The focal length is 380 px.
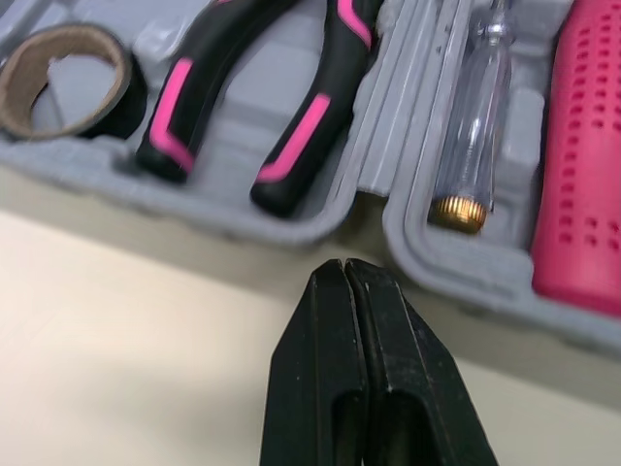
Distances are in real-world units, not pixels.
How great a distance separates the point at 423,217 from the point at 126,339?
3.16 inches

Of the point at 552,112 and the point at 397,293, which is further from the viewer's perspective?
the point at 552,112

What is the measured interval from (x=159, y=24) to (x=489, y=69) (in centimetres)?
9.6

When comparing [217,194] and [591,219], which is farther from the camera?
[217,194]

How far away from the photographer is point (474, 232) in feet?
0.299

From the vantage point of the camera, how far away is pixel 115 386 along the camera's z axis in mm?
95

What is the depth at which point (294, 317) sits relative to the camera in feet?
0.258

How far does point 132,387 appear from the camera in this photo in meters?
0.095

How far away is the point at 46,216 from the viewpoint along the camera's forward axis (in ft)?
0.365

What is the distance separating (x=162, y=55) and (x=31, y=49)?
40 mm

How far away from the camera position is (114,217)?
110 mm

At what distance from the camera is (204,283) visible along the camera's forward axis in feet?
0.338

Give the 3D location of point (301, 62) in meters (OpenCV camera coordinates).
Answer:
(-0.003, -0.052, 0.117)

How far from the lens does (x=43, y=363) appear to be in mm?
97

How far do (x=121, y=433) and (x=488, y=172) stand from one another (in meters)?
0.110

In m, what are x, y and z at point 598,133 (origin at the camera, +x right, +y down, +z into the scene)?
(0.070, -0.024, 0.093)

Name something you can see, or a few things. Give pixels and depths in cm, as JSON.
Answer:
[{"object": "screwdriver", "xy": [475, 126], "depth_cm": 9.9}]

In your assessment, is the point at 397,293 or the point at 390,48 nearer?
the point at 397,293
